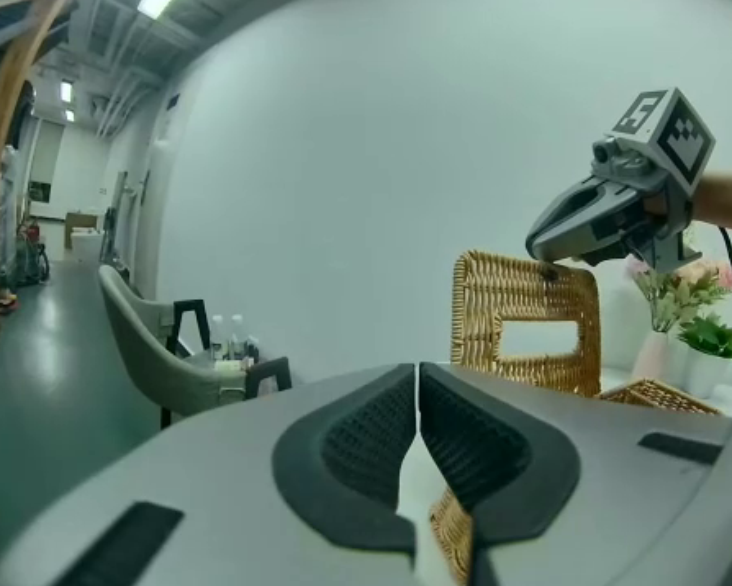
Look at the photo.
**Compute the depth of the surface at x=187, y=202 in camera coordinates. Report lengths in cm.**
138.1 cm.

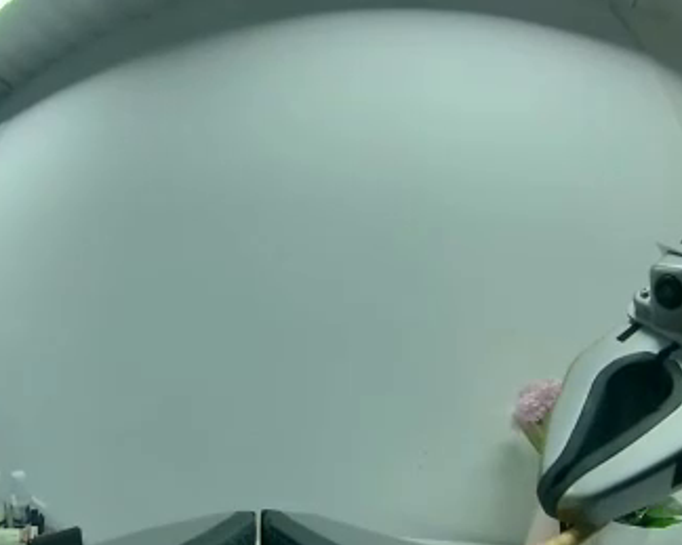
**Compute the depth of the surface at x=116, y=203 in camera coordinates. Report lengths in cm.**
86.1 cm.

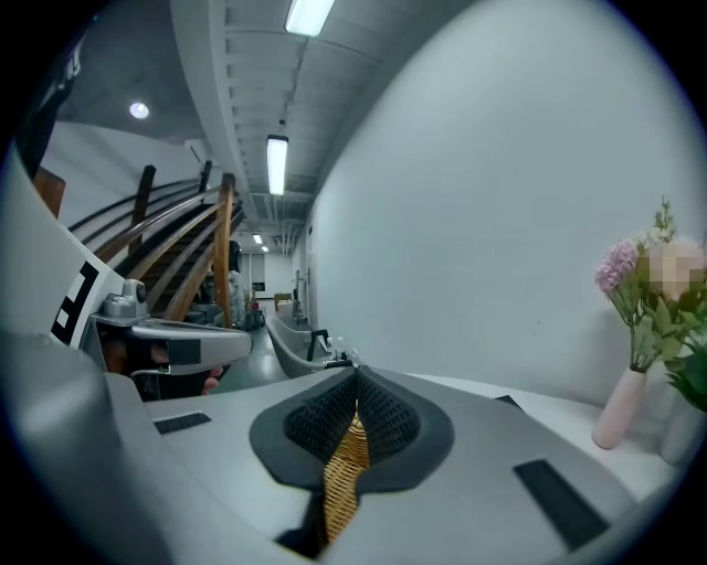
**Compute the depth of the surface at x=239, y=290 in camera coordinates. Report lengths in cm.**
260.1 cm.

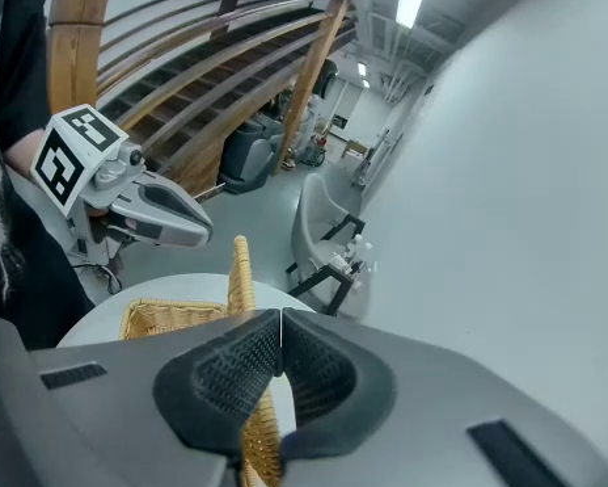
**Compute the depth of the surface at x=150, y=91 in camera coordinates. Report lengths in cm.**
128.5 cm.

